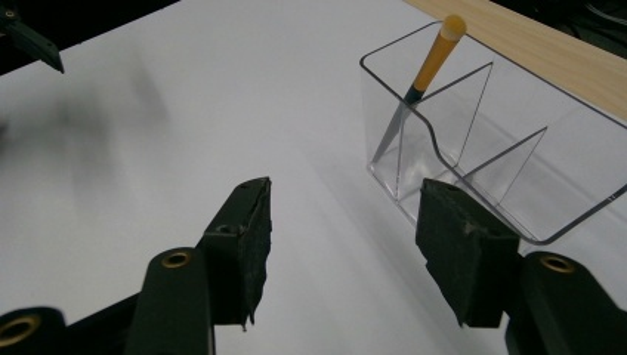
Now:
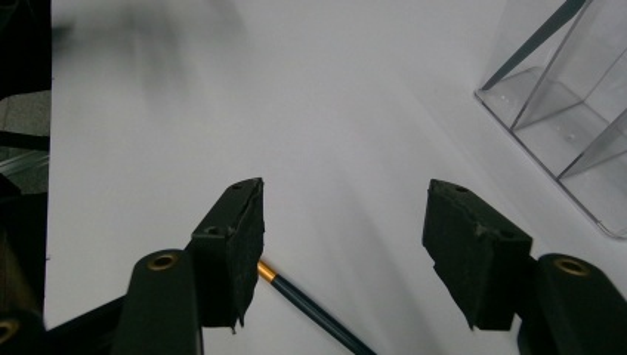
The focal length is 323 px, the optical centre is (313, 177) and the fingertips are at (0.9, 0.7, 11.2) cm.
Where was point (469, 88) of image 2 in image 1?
[362, 162]
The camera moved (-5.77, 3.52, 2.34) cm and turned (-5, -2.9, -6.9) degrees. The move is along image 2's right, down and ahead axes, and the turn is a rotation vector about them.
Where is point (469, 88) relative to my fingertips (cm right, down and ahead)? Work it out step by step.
In image 1: (362, 162)
Lens distortion: small
Without the rotation = (362, 162) rotated by (5, 2.9, 6.9) degrees = (382, 140)
Parallax in x = 382 - 469 = -87 px
Pixels from centre = 382 - 313 = 69 px
Depth = (focal length * move right - pixels from centre * move ahead) / parallax = (323 * (-5.77) - 69 * 2.34) / (-87) = (-1863.71 - 161.46) / (-87) = -2025.17 / (-87) = 23.3 cm
Right of the camera = (x - centre x) * depth / focal length = (469 - 313) * 23.3 / 323 = 11.3 cm
Down from the camera = (y - centre y) * depth / focal length = (88 - 177) * 23.3 / 323 = -6.4 cm
From the fingertips = (right, down, depth) - fingertips = (11.3, -6.4, 23.3) - (0.9, 0.7, 11.2) = (10.4, -7.1, 12.1) cm
If I closed now, would that point be between the fingertips? no
